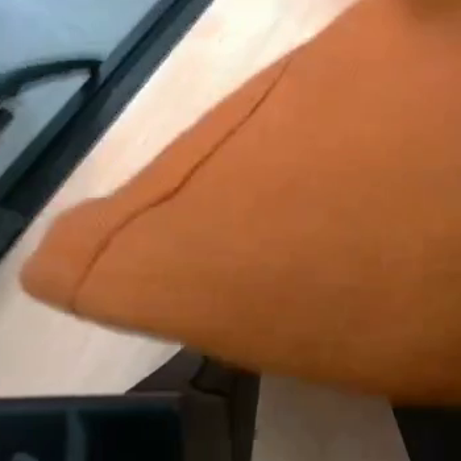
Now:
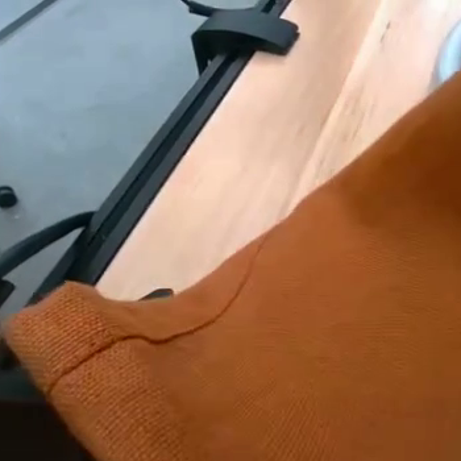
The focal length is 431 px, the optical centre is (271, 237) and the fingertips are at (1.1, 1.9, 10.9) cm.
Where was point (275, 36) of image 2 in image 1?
out of view
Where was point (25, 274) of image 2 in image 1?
[31, 104]
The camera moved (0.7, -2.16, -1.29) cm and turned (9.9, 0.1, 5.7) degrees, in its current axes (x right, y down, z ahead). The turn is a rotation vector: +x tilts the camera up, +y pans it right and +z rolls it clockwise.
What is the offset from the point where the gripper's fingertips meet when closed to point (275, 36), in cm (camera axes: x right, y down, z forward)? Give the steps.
In image 1: out of view, so can't triangulate
Depth by eye ≈ 24.8 cm
Right of the camera = (x − centre x) × depth ÷ focal length = (275 − 271) × 24.8 ÷ 431 = 0.2 cm
Down from the camera = (y − centre y) × depth ÷ focal length = (36 − 237) × 24.8 ÷ 431 = -11.6 cm
Offset = (right, down, depth) − fingertips = (0.2, -11.6, 24.8) − (1.1, 1.9, 10.9) = (-0.9, -13.5, 13.9) cm
Would closing now pinch that exact spot? no
